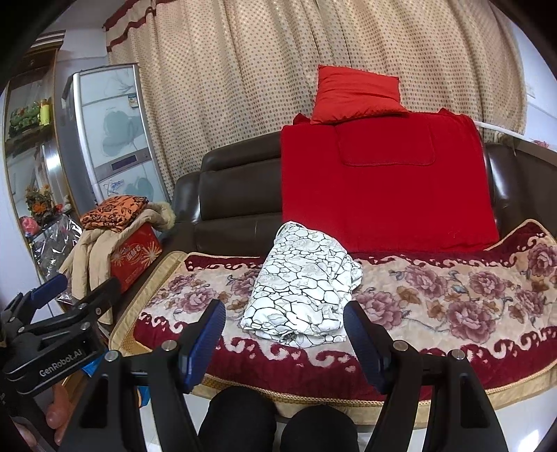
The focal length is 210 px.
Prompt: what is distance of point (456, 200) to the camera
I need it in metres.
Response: 0.562 meters

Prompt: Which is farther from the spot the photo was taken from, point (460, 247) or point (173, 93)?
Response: point (173, 93)

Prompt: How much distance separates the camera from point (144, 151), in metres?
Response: 1.035 meters

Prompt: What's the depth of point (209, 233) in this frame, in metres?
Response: 0.936 meters

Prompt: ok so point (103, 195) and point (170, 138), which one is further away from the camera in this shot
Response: point (170, 138)

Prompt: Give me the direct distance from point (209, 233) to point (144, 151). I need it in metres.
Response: 0.748 meters

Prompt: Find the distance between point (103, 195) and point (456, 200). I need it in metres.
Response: 1.616 meters

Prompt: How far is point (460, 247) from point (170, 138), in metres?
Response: 1.574 meters

